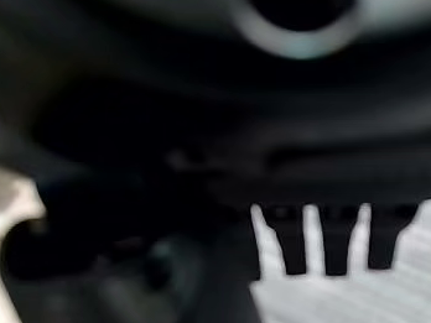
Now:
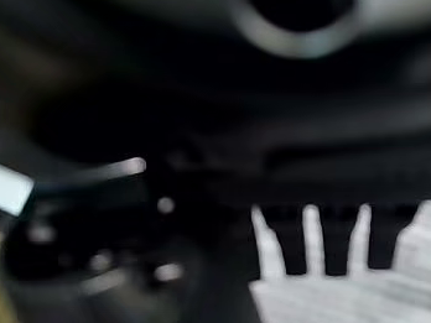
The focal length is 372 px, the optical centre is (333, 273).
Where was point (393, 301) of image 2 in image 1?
out of view
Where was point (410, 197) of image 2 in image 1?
on the gripper
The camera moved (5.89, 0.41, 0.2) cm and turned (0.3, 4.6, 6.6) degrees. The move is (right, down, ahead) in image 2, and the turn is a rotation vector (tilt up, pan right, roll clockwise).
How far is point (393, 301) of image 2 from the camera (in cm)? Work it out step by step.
Match in image 1: out of view, so can't triangulate
Depth ~ 57.6 cm
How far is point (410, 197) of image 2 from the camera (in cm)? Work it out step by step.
Match in image 1: it moves with the camera, so can't triangulate
Depth ~ 6.9 cm
